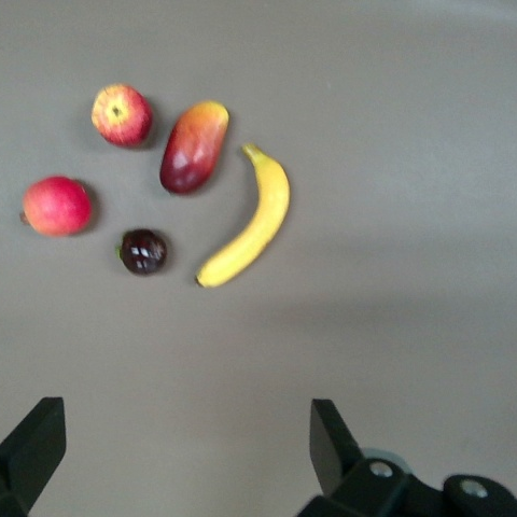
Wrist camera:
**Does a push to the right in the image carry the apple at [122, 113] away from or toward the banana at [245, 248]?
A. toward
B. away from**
A. toward

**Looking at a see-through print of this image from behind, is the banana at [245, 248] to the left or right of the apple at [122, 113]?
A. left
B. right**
A. left

